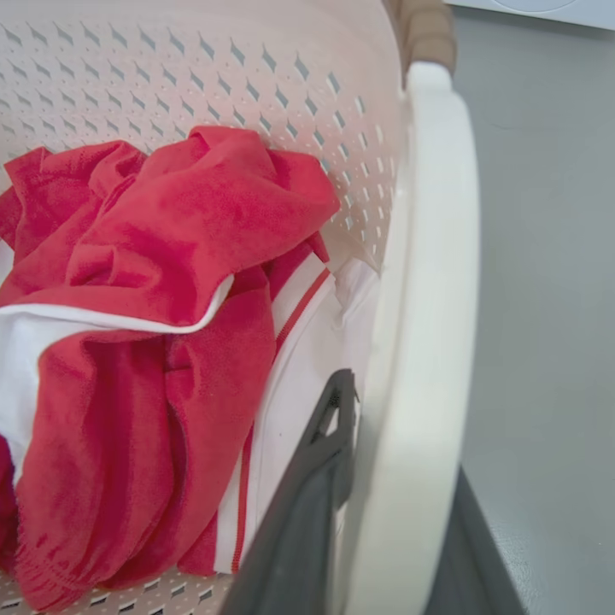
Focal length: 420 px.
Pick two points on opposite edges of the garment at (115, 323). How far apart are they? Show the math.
Actual size ≈ 19.1 cm
Endpoints: (0, 566), (208, 127)
Size in the image = √((208 - 0)² + (566 - 127)²) = 486 px
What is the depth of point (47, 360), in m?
0.128
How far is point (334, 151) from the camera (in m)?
0.161
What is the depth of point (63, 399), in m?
0.132
